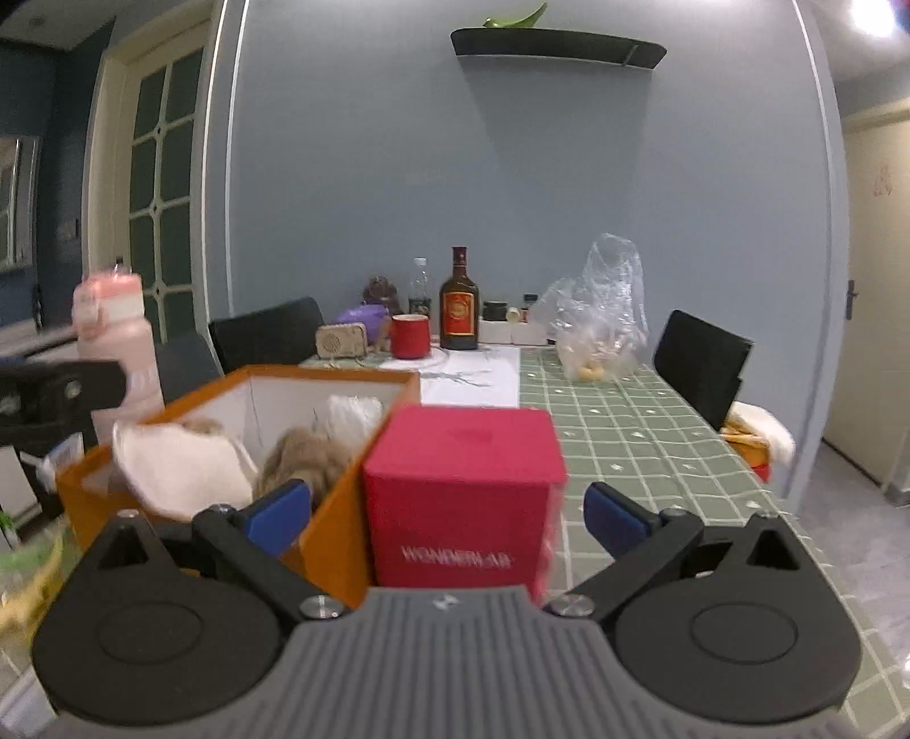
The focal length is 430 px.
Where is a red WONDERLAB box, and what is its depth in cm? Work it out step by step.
Position in the image: (462, 486)
Edge pixels: (366, 488), (560, 508)
Span in pixels = sqrt((560 - 366)^2 + (508 - 488)^2) = 195 px
True span: about 11.3 cm
Distance = focal length * true span / span in pixels = 430 * 11.3 / 195 = 24.9 cm
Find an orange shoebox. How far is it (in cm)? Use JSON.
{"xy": [257, 401], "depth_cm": 47.6}
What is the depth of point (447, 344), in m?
1.046
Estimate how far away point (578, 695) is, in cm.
3.8
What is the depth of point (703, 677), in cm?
3.7
